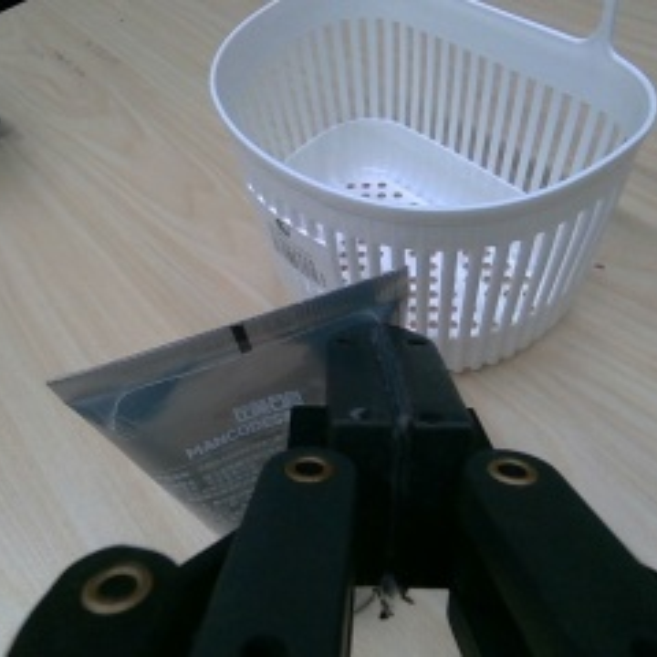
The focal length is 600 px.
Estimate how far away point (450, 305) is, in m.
0.205
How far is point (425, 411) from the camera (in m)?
0.079
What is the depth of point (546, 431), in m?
0.231
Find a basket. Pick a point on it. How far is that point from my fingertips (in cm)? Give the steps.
Where the fingertips would meet: pixel (363, 363), depth ≈ 11.2 cm
Basket: pixel (450, 165), depth ≈ 28.9 cm
Ahead = object depth - fingertip depth = 28.9 - 11.2 = 17.7 cm
Right of the fingertips ≈ 5.6 cm
Down from the fingertips ≈ -8.6 cm
Total distance = sqrt(ahead^2 + right^2 + down^2) = sqrt(17.7^2 + 5.6^2 + (-8.6)^2) = 20.5 cm
